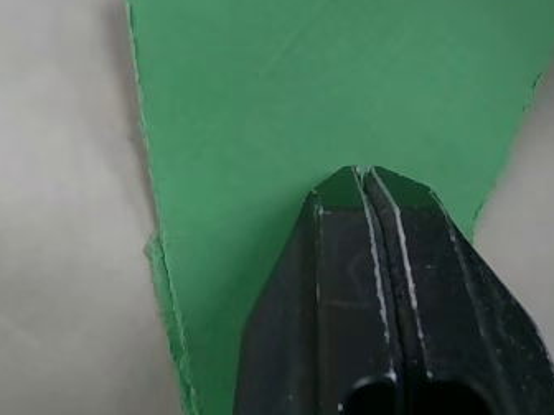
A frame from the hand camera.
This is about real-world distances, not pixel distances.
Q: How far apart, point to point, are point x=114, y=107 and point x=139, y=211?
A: The distance is about 19 millimeters.
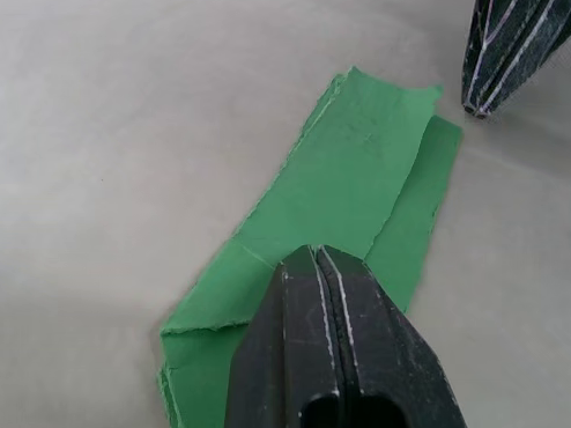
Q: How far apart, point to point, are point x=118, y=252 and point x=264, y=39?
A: The distance is about 86 millimeters.
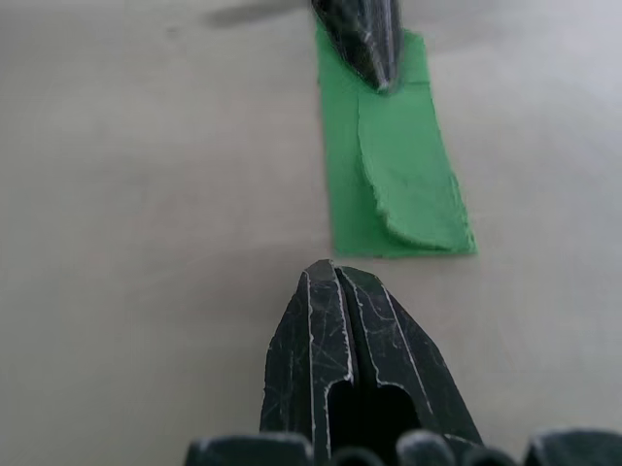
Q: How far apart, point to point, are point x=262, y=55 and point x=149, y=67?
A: The distance is about 42 millimeters.
